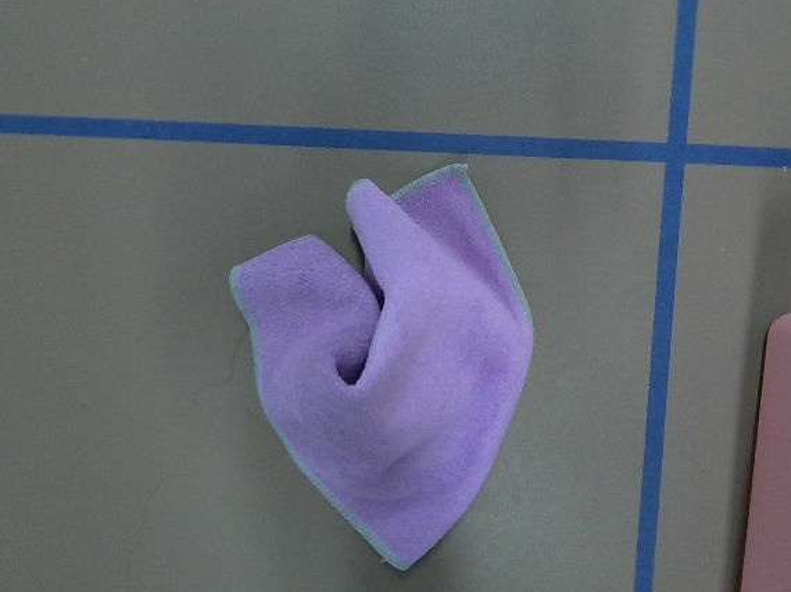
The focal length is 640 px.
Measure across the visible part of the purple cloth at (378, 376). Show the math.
Physical size ≈ 14.8 cm
Edges: (273, 426), (527, 307)
Size in the image = √((527 - 273)² + (426 - 307)²) = 280 px
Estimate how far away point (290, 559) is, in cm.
35.6
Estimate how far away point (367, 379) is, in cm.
24.9
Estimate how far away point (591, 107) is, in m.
0.33
